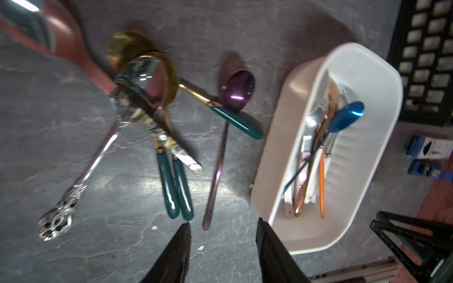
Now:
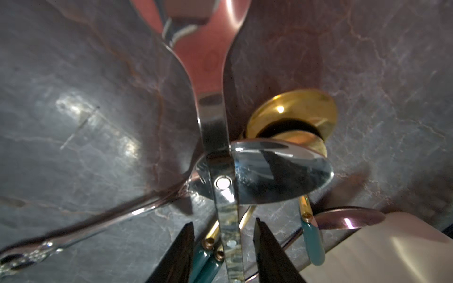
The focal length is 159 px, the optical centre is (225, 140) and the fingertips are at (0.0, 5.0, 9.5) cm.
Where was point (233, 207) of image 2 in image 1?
[142, 112]
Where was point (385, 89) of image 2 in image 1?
[189, 5]
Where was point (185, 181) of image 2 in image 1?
[116, 118]
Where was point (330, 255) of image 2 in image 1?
[274, 128]
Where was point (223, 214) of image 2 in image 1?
[139, 120]
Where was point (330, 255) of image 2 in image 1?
[275, 129]
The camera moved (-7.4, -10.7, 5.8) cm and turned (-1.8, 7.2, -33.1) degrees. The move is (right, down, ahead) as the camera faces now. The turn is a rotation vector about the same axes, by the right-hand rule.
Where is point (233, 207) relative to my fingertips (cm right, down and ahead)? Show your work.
In image 1: (142, 112)
Lens distortion: small
Without the rotation = (142, 112) rotated by (1.8, -7.2, 33.1) degrees = (148, 55)
Shift in y = 55 - 207 = -152 px
Pixels from centre = 55 - 140 = -85 px
Depth = (focal length · move down - pixels from centre · move ahead) / shift = (159 · (-10.7) - (-85) · 5.8) / (-152) = (-1701.3 - (-493)) / (-152) = -1208.3 / (-152) = 7.9 cm
Right of the camera ≈ 0.4 cm
Down from the camera ≈ 3.1 cm
Offset = (right, down, depth) - fingertips = (0.4, 3.1, 7.9) - (0.0, 5.0, 9.5) = (0.4, -1.9, -1.6) cm
Between the fingers? no
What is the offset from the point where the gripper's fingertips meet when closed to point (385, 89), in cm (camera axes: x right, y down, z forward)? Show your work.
In image 1: (189, 5)
Lens distortion: small
Without the rotation = (189, 5) rotated by (1.8, -7.2, 33.1) degrees = (252, -8)
Shift in x = 252 - 385 = -133 px
Pixels from centre = 252 - 225 = 27 px
Depth = (focal length · move right - pixels from centre · move ahead) / shift = (159 · (-7.4) - 27 · 5.8) / (-133) = (-1176.6 - 156.6) / (-133) = -1333.2 / (-133) = 10.0 cm
Right of the camera ≈ 10.2 cm
Down from the camera ≈ -3.0 cm
Offset = (right, down, depth) - fingertips = (10.2, -3.0, 10.0) - (0.0, 5.0, 9.5) = (10.2, -8.0, 0.5) cm
Between the fingers? no
